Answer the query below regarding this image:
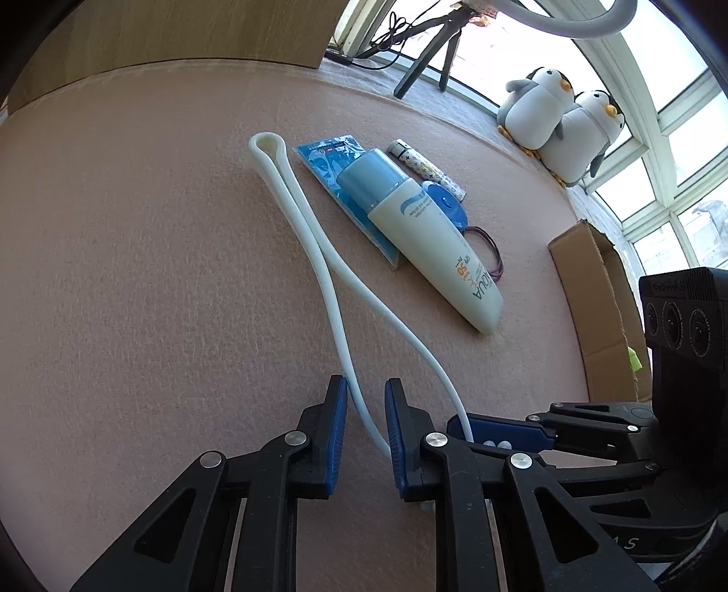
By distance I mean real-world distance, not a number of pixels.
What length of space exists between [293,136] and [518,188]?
0.311 metres

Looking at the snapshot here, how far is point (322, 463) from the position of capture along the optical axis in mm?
71

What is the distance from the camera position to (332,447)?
77 mm

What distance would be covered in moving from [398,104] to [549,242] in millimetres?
259

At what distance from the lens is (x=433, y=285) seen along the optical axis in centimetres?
17.0

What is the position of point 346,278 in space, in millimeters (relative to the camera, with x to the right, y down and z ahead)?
(-9, -16, 140)

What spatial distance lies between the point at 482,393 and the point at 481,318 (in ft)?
0.164

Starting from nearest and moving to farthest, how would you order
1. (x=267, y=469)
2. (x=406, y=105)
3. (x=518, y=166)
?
(x=267, y=469), (x=406, y=105), (x=518, y=166)

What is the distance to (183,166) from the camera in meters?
0.138

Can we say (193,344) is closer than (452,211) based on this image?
Yes

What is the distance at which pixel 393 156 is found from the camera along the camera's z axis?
0.223 metres

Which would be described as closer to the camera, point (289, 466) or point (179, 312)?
point (289, 466)

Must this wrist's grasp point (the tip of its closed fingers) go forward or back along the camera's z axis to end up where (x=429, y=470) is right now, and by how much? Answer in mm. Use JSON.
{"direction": "back", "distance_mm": 60}

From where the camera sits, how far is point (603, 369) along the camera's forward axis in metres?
0.221

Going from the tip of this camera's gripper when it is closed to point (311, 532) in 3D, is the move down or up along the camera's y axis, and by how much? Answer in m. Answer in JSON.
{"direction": "down", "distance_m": 0.070}

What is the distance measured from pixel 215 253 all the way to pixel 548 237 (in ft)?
1.245

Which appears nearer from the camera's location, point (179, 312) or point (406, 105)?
point (179, 312)

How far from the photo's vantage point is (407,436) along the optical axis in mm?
83

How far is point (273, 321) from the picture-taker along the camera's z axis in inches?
5.18

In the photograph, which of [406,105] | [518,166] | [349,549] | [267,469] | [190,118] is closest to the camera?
[267,469]

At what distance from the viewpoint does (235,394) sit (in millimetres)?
112

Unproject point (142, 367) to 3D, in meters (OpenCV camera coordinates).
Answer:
(-0.102, 0.026, 0.096)

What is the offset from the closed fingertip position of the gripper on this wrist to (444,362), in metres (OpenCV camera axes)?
(0.048, -0.003, 0.035)

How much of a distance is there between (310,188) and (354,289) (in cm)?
8.2

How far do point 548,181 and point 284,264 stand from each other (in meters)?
0.578

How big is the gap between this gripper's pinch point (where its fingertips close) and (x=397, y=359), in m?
0.029

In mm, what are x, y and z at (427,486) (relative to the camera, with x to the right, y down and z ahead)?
(17, 48, 65)
